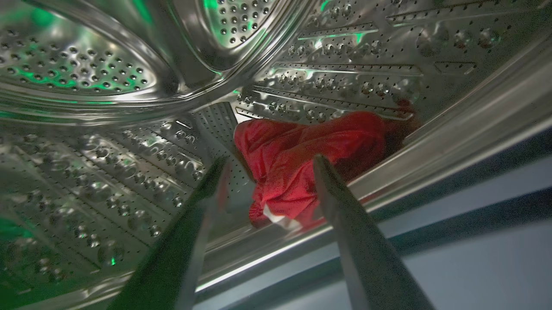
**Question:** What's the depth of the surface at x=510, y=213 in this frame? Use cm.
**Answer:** Approximately 9.5 centimetres

